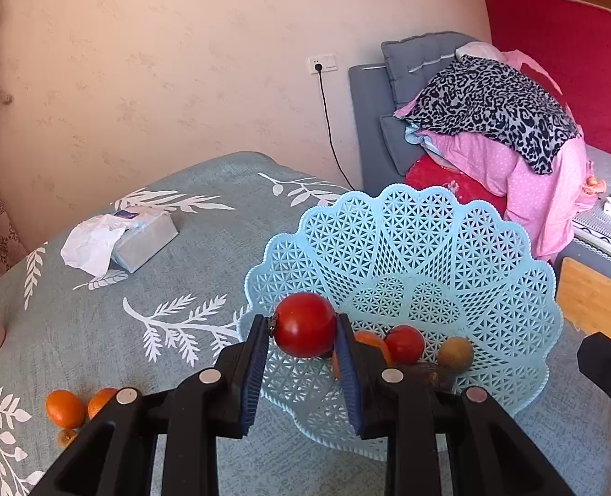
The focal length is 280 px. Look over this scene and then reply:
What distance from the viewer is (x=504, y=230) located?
0.597ft

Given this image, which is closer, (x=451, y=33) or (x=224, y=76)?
(x=224, y=76)

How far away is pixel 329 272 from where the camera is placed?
9.48 inches

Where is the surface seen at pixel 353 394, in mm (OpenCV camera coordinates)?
(15, 43, 75)

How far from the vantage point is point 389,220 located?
24.8 cm

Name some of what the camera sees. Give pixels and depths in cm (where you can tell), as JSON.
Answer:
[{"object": "tissue box", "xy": [139, 240], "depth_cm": 31.2}, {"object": "red tomato", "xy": [305, 326], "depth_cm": 10.8}, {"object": "grey-green leaf-print tablecloth", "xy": [98, 315], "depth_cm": 25.6}, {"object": "pale blue lattice basket", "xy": [418, 240], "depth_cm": 23.9}, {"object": "brownish round fruit", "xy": [454, 353], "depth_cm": 14.9}, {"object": "orange", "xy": [369, 342]}]

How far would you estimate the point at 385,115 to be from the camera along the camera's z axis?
1.362 metres

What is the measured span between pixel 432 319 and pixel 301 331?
0.135m

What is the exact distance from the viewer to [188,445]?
4.8 centimetres

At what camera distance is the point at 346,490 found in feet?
0.381

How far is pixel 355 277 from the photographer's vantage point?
0.243m

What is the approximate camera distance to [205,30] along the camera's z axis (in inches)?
32.51

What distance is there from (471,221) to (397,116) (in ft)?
4.222

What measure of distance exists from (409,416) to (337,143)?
1.519m

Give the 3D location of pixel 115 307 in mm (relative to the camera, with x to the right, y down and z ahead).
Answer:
(-216, 68, 264)

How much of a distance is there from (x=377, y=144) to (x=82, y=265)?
1444mm

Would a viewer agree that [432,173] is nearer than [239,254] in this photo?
No

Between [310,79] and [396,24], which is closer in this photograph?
[310,79]
